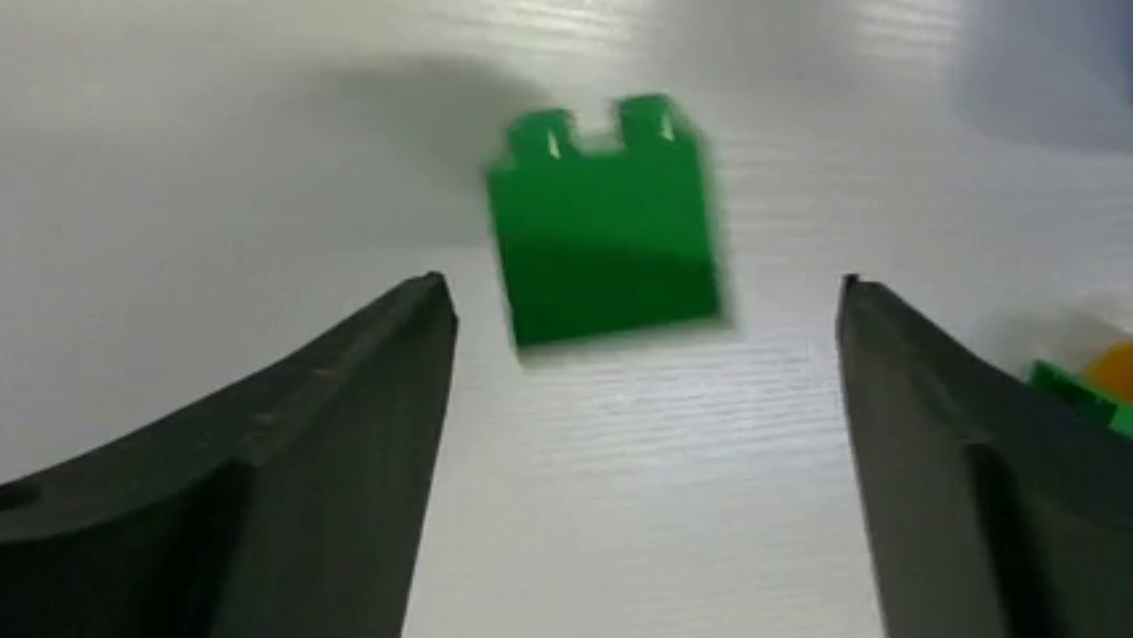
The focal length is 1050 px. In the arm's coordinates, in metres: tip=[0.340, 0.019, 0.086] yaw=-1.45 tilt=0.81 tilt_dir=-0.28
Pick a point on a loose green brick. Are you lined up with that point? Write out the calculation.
Loose green brick: at (605, 227)
Spot straight below the gripper: (641, 300)
Error right in the picture ≈ -0.006 m
Error up in the picture ≈ 0.011 m
Picture right, in the arm's axes = (cos(yaw), sin(yaw)) = (cos(-1.45), sin(-1.45)) = (0.121, -0.993)
Picture up, in the arm's axes = (-sin(yaw), cos(yaw)) = (0.993, 0.121)
Move = error right × picture right + error up × picture up = -0.006 × (0.121, -0.993) + 0.011 × (0.993, 0.121) = (0.010, 0.007) m
New position = tip + move = (0.340, 0.019) + (0.010, 0.007) = (0.350, 0.026) m
Length of the move = √(0.010² + 0.007²) = 0.012 m
Lined up (within 0.02 m)? 0.012 < 0.02, so yes
